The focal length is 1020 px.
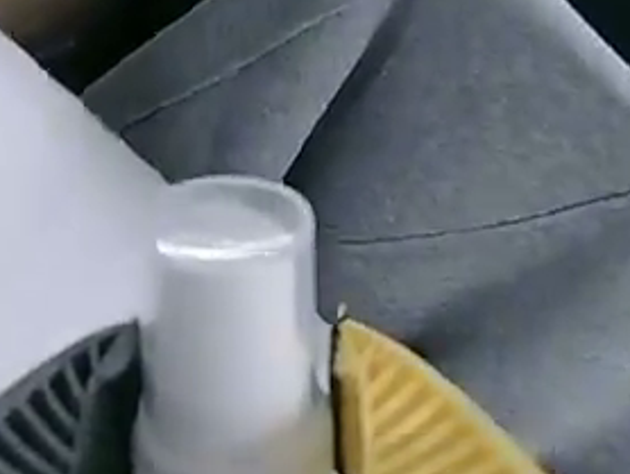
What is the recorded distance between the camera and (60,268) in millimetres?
378

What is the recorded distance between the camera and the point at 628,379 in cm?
52.3

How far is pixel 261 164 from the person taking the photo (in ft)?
1.700

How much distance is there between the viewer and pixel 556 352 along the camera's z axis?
20.75 inches

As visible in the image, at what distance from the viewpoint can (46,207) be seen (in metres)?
0.397

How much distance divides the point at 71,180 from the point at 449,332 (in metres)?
0.221

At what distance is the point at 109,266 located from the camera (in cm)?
39.6

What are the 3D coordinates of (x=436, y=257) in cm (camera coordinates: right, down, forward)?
(6.1, 1.0, 52.5)

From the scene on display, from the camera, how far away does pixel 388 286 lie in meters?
0.538

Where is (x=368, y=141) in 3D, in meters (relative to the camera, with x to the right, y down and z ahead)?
(0.027, -0.048, 0.515)

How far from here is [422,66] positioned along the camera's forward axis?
0.490 metres

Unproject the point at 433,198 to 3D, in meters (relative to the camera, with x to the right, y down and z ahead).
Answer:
(0.060, -0.019, 0.515)

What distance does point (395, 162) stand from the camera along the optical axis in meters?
0.514
